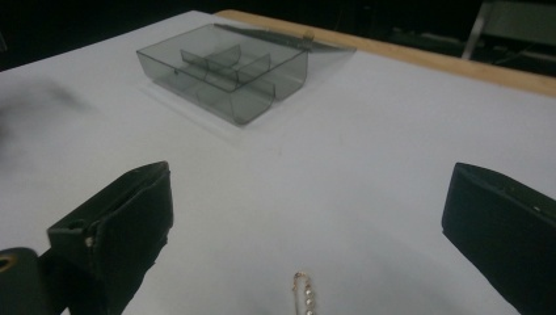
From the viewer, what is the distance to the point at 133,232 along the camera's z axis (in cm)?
6.6

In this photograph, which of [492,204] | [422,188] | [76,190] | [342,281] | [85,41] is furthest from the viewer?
[85,41]

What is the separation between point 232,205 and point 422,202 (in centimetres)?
14.6

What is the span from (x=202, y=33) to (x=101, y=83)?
159 millimetres

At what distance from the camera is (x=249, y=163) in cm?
26.0

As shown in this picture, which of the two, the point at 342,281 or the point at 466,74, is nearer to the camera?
the point at 342,281

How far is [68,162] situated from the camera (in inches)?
10.93

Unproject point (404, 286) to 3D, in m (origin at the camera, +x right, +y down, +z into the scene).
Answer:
(0.077, 0.078, 0.171)

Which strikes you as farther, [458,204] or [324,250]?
[324,250]

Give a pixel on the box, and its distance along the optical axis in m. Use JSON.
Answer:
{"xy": [224, 68], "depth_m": 0.394}

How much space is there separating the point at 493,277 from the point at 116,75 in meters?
0.475

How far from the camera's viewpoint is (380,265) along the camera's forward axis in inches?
7.16

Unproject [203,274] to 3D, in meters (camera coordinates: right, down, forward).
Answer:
(-0.048, 0.077, 0.185)

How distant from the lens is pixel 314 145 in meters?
0.274

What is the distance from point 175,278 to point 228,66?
300mm

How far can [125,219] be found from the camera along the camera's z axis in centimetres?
6.3

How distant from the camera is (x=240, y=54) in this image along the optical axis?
0.410 m

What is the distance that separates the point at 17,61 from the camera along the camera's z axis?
48.4 centimetres

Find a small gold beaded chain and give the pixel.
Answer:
(302,295)
